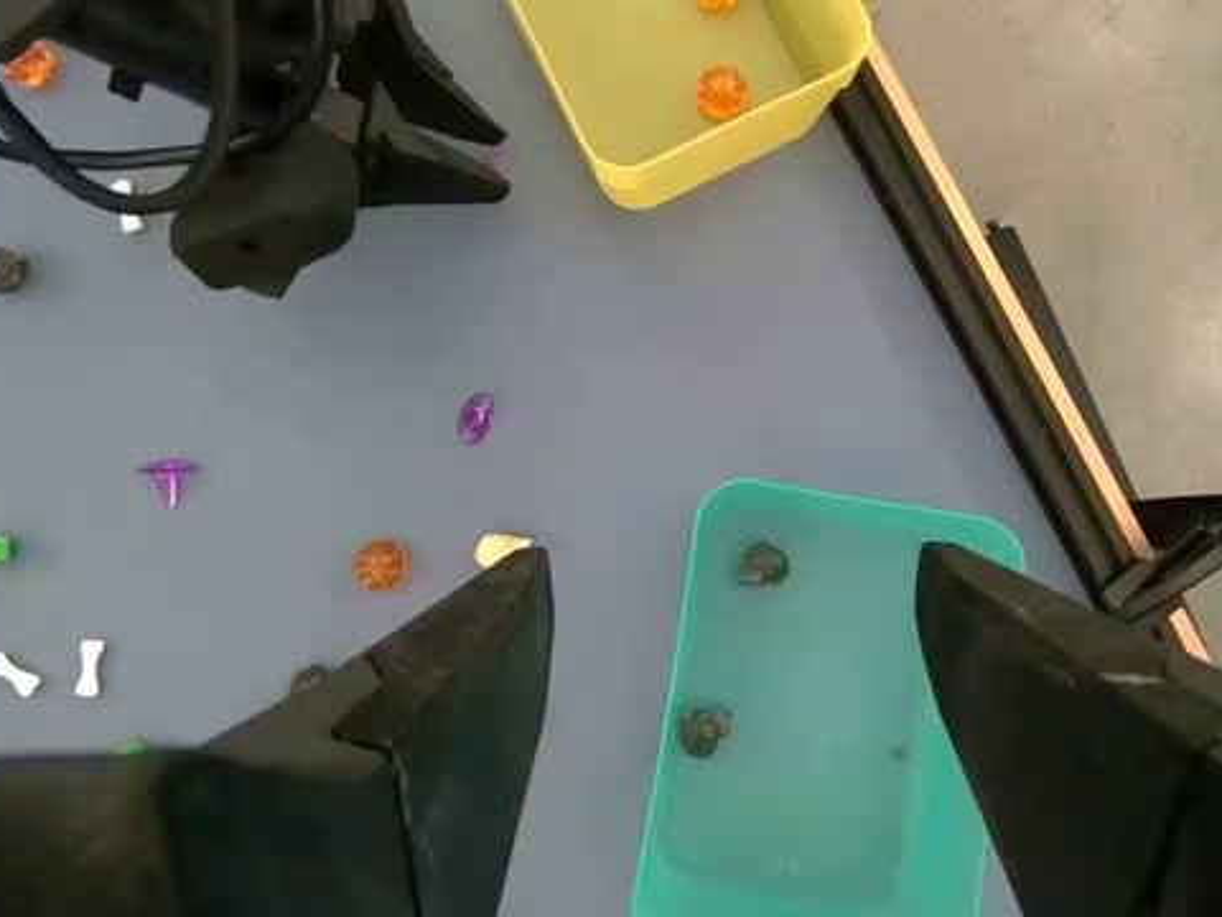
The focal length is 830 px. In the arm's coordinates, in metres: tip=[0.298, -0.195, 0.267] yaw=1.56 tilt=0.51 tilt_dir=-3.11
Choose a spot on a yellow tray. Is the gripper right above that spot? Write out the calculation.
Yellow tray: at (625, 52)
Going straight down, the gripper lands at: (692, 588)
Gap right in the image ≈ -0.031 m
Gap up in the image ≈ 0.255 m
Image right, in the arm's axes = (cos(yaw), sin(yaw)) = (cos(1.56), sin(1.56)) = (0.011, 1.000)
Image up, in the arm's axes = (-sin(yaw), cos(yaw)) = (-1.000, 0.011)
Move = gap right × image right + gap up × image up = -0.031 × (0.011, 1.000) + 0.255 × (-1.000, 0.011) = (-0.255, -0.028) m
New position = tip + move = (0.298, -0.195) + (-0.255, -0.028) = (0.043, -0.223) m
Distance to move = √((-0.255)² + (-0.028)²) = 0.257 m
Lined up (within 0.02 m)? 0.257 ≥ 0.02, so no
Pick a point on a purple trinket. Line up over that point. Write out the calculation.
Purple trinket: at (479, 408)
Going straight down, the gripper lands at: (692, 588)
Gap right in the image ≈ -0.097 m
Gap up in the image ≈ 0.082 m
Image right, in the arm's axes = (cos(yaw), sin(yaw)) = (cos(1.56), sin(1.56)) = (0.011, 1.000)
Image up, in the arm's axes = (-sin(yaw), cos(yaw)) = (-1.000, 0.011)
Move = gap right × image right + gap up × image up = -0.097 × (0.011, 1.000) + 0.082 × (-1.000, 0.011) = (-0.083, -0.096) m
New position = tip + move = (0.298, -0.195) + (-0.083, -0.096) = (0.215, -0.291) m
Distance to move = √((-0.083)² + (-0.096)²) = 0.127 m
Already lined up (within 0.02 m)? 0.127 ≥ 0.02, so no
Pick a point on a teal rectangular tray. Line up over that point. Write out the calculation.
Teal rectangular tray: at (818, 824)
Going straight down, the gripper lands at: (692, 588)
Gap right in the image ≈ 0.057 m
Gap up in the image ≈ -0.104 m
Image right, in the arm's axes = (cos(yaw), sin(yaw)) = (cos(1.56), sin(1.56)) = (0.011, 1.000)
Image up, in the arm's axes = (-sin(yaw), cos(yaw)) = (-1.000, 0.011)
Move = gap right × image right + gap up × image up = 0.057 × (0.011, 1.000) + (-0.104) × (-1.000, 0.011) = (0.105, 0.056) m
New position = tip + move = (0.298, -0.195) + (0.105, 0.056) = (0.403, -0.139) m
Distance to move = √(0.105² + 0.056²) = 0.119 m
Already lined up (within 0.02 m)? 0.119 ≥ 0.02, so no
